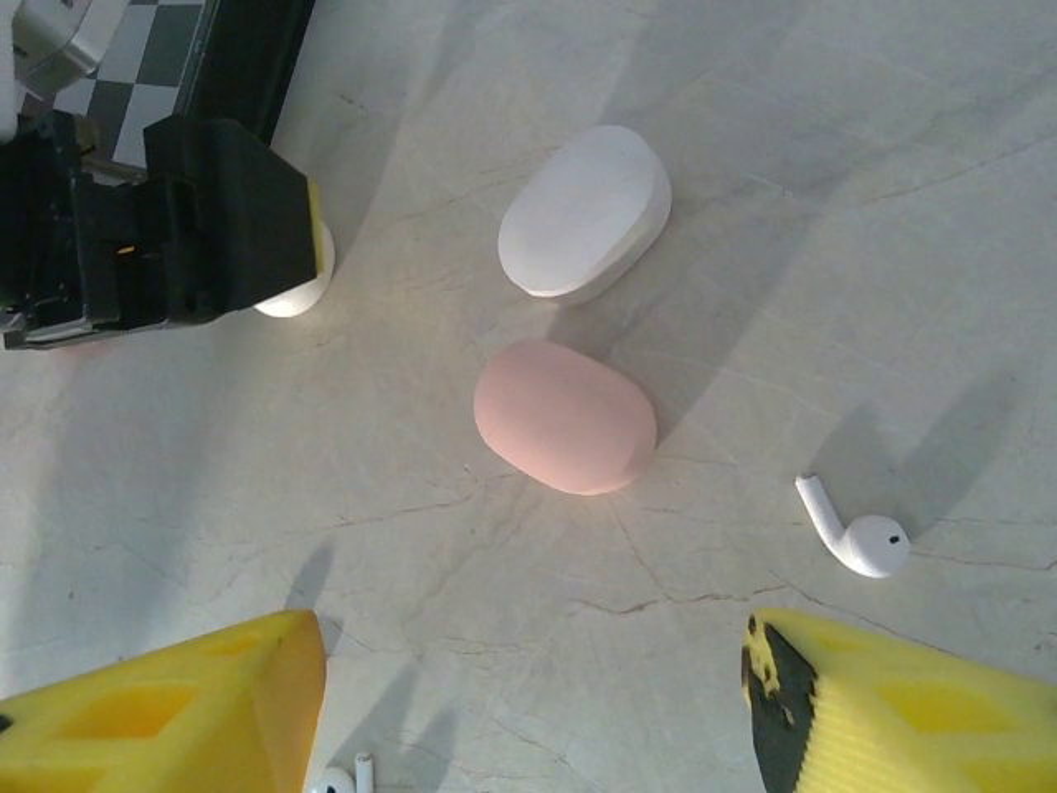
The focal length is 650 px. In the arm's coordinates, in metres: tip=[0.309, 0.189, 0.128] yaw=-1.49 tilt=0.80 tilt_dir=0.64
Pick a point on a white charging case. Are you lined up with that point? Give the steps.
White charging case: pixel (592, 210)
Going straight down, the gripper lands at: (717, 580)
Offset right in the image ≈ -0.023 m
Offset up in the image ≈ 0.111 m
Image right, in the arm's axes = (cos(yaw), sin(yaw)) = (cos(-1.49), sin(-1.49)) = (0.081, -0.997)
Image up, in the arm's axes = (-sin(yaw), cos(yaw)) = (0.997, 0.081)
Move = offset right × image right + offset up × image up = -0.023 × (0.081, -0.997) + 0.111 × (0.997, 0.081) = (0.109, 0.032) m
Target = tip + move = (0.309, 0.189) + (0.109, 0.032) = (0.418, 0.221) m
Distance to move = √(0.109² + 0.032²) = 0.114 m
Lined up (within 0.02 m)? 0.114 ≥ 0.02, so no
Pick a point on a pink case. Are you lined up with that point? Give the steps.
Pink case: pixel (567, 420)
Going straight down, the gripper lands at: (717, 580)
Offset right in the image ≈ -0.035 m
Offset up in the image ≈ 0.048 m
Image right, in the arm's axes = (cos(yaw), sin(yaw)) = (cos(-1.49), sin(-1.49)) = (0.081, -0.997)
Image up, in the arm's axes = (-sin(yaw), cos(yaw)) = (0.997, 0.081)
Move = offset right × image right + offset up × image up = -0.035 × (0.081, -0.997) + 0.048 × (0.997, 0.081) = (0.045, 0.039) m
Target = tip + move = (0.309, 0.189) + (0.045, 0.039) = (0.354, 0.228) m
Distance to move = √(0.045² + 0.039²) = 0.060 m
Lined up (within 0.02 m)? 0.060 ≥ 0.02, so no
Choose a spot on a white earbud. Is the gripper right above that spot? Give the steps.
White earbud: pixel (871, 549)
Going straight down, the gripper lands at: (717, 580)
Offset right in the image ≈ 0.042 m
Offset up in the image ≈ 0.010 m
Image right, in the arm's axes = (cos(yaw), sin(yaw)) = (cos(-1.49), sin(-1.49)) = (0.081, -0.997)
Image up, in the arm's axes = (-sin(yaw), cos(yaw)) = (0.997, 0.081)
Move = offset right × image right + offset up × image up = 0.042 × (0.081, -0.997) + 0.010 × (0.997, 0.081) = (0.013, -0.041) m
Target = tip + move = (0.309, 0.189) + (0.013, -0.041) = (0.322, 0.148) m
Distance to move = √(0.013² + (-0.041)²) = 0.043 m
Lined up (within 0.02 m)? 0.043 ≥ 0.02, so no
